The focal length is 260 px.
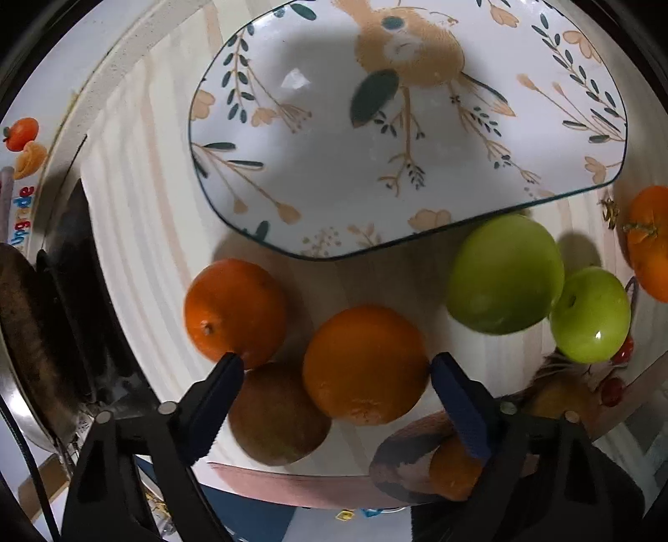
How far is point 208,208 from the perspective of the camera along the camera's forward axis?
153 millimetres

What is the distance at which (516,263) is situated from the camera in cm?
8.2

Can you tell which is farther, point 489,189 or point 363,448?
point 363,448

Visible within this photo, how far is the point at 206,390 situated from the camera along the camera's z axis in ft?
0.26

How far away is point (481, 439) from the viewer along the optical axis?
6.0 centimetres

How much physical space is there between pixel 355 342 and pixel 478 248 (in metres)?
0.07

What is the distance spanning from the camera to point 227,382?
0.10m

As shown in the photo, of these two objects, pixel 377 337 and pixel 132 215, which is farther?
pixel 132 215

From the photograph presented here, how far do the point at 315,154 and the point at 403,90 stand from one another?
0.06 m

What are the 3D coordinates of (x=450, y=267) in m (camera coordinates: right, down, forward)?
(0.064, -0.008, 0.133)

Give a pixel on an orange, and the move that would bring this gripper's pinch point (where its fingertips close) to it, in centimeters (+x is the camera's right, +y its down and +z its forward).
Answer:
(364, 365), offset (1.3, 0.1, -2.4)

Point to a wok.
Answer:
[25, 342]

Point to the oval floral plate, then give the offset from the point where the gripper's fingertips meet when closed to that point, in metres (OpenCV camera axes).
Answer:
(292, 125), offset (-0.023, -0.121, -0.010)

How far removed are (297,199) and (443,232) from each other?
0.08 metres

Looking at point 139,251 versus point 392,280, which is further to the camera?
point 139,251

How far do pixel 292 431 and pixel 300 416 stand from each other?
1.0 cm

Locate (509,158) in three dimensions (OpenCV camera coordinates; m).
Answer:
(0.091, -0.065, 0.098)

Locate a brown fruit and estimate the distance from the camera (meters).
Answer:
[278,421], 0.121 meters

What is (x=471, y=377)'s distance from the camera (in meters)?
0.15

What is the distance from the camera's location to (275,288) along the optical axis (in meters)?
0.13

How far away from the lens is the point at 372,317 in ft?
0.39
